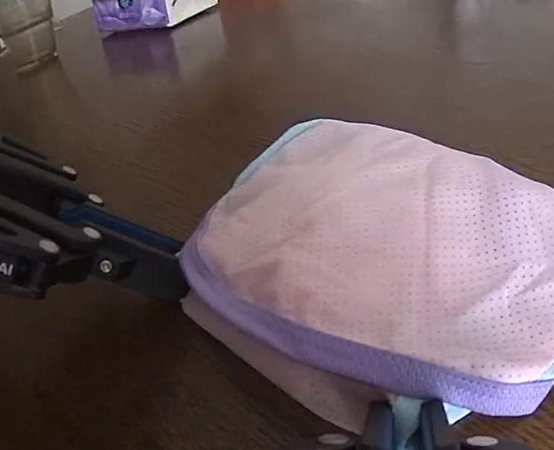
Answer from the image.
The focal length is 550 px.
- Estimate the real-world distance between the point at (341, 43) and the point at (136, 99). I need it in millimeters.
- 186 mm
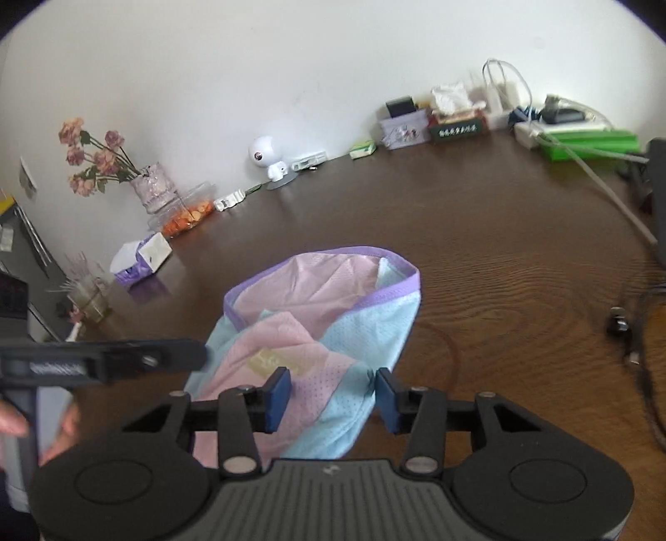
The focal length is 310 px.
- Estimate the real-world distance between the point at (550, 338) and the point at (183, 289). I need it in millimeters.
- 491 mm
